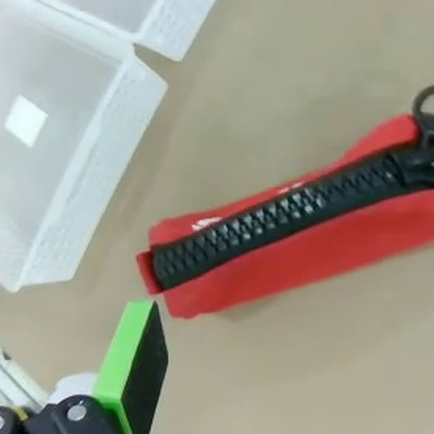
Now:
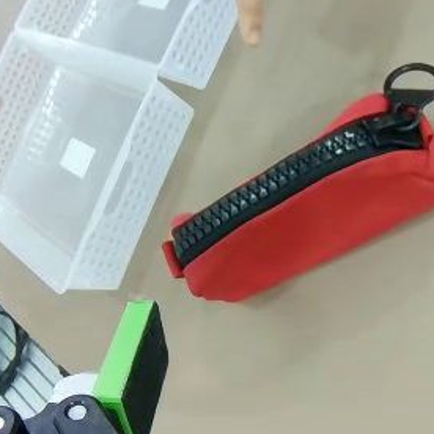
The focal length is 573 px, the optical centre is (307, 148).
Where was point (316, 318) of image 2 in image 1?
[301, 339]
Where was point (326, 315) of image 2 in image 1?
[312, 337]
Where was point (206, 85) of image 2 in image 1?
[183, 57]
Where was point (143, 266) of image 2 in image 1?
[101, 256]
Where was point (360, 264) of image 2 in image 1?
[354, 287]
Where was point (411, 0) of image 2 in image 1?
out of view
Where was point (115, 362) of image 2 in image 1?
on the gripper
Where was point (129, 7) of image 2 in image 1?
out of view
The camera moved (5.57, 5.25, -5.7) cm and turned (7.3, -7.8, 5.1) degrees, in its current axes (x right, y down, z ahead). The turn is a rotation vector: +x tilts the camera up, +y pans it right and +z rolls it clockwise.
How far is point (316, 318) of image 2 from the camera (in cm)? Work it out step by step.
Match in image 1: (301, 339)
Lens distortion: too large to triangulate
Depth ≈ 42.8 cm
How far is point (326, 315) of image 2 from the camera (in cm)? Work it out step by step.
Match in image 1: (312, 337)
Lens distortion: too large to triangulate
Depth ≈ 42.6 cm
